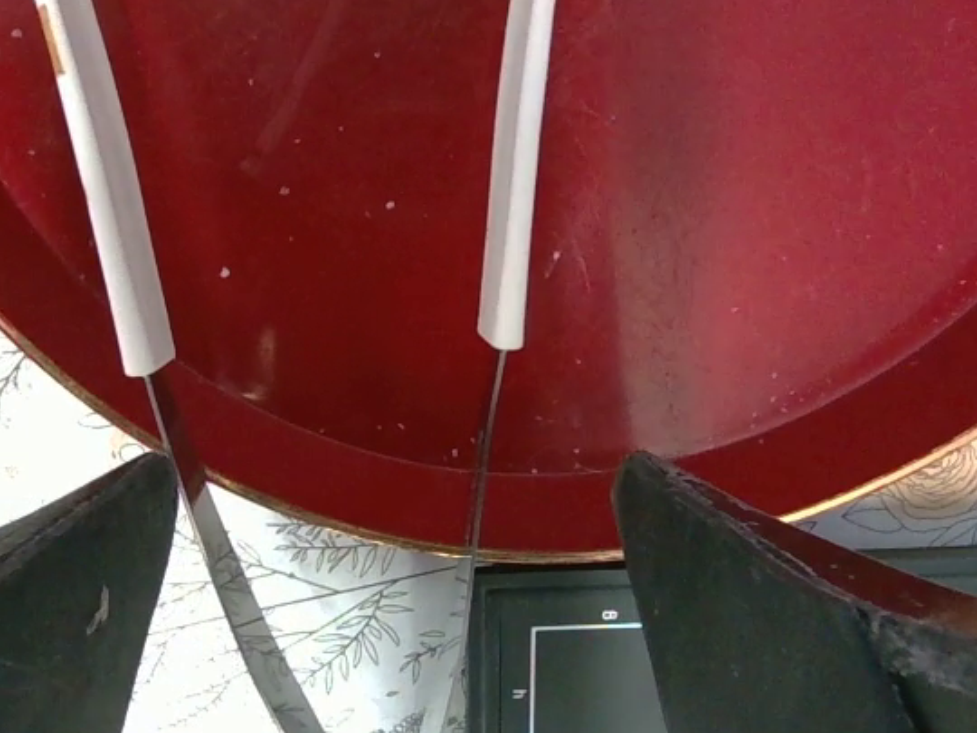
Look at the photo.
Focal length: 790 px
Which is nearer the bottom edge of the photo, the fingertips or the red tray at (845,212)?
the fingertips
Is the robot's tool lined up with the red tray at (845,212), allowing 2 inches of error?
nope
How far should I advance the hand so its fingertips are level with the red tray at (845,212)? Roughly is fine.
6 centimeters
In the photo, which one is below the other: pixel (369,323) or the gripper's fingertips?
the gripper's fingertips
